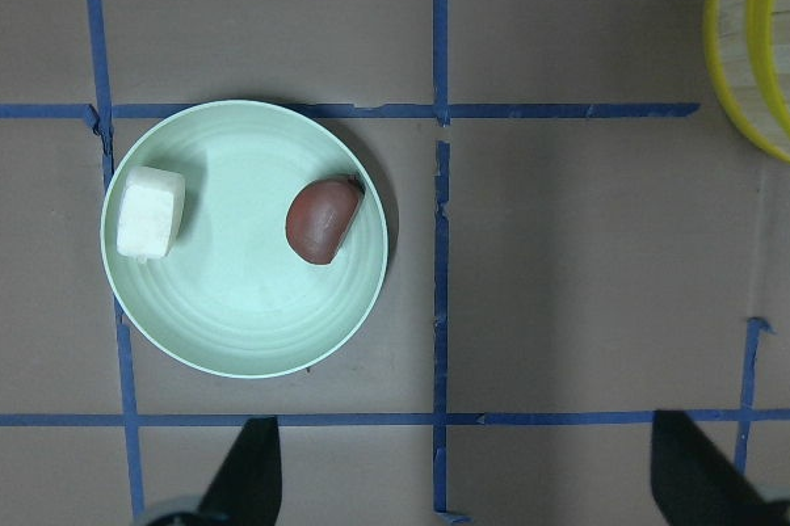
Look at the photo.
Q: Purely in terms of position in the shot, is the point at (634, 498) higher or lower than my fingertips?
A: lower
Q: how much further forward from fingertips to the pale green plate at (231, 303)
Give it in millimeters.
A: 289
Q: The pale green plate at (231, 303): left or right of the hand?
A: left
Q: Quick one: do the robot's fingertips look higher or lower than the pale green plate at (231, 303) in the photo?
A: lower
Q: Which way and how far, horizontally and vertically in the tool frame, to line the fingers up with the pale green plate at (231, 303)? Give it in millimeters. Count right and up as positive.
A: -151, -43
